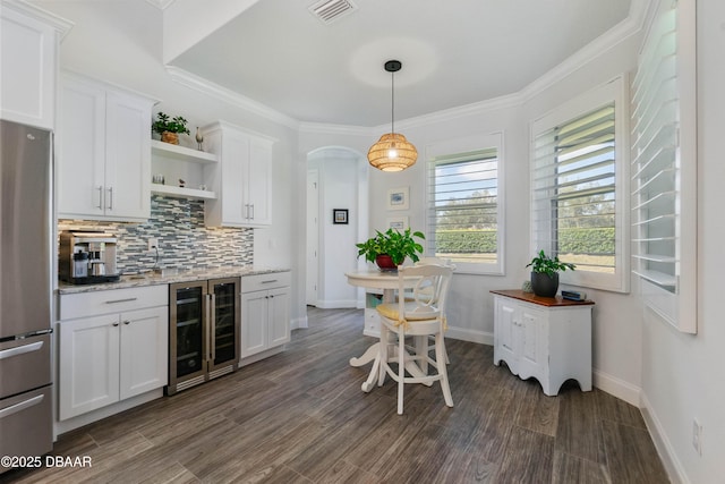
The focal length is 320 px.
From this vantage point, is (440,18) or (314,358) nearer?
(440,18)

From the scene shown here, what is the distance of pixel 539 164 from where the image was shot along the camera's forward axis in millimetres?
3320

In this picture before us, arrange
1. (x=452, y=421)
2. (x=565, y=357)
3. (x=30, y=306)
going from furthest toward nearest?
(x=565, y=357)
(x=452, y=421)
(x=30, y=306)

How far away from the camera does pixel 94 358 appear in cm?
206

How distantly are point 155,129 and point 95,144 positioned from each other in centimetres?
63

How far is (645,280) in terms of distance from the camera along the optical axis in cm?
207

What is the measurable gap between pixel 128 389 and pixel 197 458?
84 cm

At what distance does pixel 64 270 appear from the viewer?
224 cm

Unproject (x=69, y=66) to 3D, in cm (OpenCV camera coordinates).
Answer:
(-216, -130, 240)

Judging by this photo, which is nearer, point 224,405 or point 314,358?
point 224,405

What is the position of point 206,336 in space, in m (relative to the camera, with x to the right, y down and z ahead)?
(-1.30, 0.78, 2.70)

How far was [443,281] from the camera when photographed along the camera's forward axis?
2.46m

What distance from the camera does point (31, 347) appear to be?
65.8 inches

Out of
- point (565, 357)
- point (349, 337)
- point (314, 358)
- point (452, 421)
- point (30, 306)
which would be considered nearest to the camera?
point (30, 306)

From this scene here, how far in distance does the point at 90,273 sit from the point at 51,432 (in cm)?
94

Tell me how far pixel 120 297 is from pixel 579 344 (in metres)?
3.37

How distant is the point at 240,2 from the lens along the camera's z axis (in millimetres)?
2348

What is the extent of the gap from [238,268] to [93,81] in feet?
6.42

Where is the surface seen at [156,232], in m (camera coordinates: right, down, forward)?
(-1.83, -0.08, 2.88)

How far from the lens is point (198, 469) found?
66.5 inches

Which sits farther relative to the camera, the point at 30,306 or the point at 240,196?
the point at 240,196

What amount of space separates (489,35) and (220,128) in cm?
252

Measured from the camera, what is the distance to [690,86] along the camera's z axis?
1418mm
